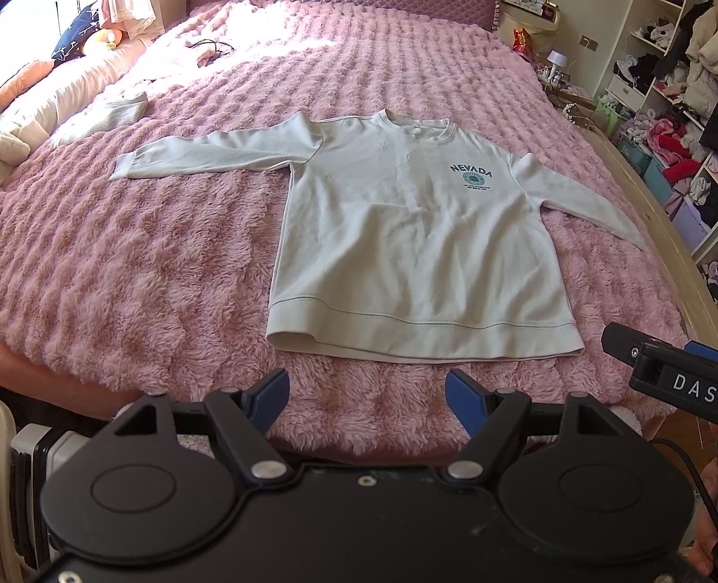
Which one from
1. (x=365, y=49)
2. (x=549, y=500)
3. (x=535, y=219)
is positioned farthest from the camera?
(x=365, y=49)

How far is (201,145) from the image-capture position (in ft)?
1.965

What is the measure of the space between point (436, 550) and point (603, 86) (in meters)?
3.338

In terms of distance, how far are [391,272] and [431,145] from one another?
1.279 feet

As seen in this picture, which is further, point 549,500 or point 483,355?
point 483,355

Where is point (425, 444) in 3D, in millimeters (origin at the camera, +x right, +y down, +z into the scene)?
(63, 162, 335)

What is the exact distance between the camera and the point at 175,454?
0.058m

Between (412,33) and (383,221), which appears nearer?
(383,221)

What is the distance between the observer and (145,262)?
0.426 meters

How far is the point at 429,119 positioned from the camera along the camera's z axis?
77.9 cm

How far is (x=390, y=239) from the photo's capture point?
50.4 cm

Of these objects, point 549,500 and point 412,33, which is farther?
point 412,33

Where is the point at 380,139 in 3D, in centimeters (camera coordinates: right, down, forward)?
(2.9, -33.9, 67.9)

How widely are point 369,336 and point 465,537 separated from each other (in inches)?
14.34

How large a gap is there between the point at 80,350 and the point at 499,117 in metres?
1.145

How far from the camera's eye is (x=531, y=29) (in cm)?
147.1

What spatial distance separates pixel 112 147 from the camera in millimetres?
579

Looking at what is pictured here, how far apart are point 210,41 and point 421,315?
157.0cm

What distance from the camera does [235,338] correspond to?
38.9cm

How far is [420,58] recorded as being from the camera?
1.160 meters

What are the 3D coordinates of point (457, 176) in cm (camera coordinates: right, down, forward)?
(18.1, -23.8, 63.0)

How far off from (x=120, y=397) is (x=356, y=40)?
163.9 centimetres

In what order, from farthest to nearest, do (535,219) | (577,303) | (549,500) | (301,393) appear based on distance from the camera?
(535,219) > (577,303) > (301,393) > (549,500)
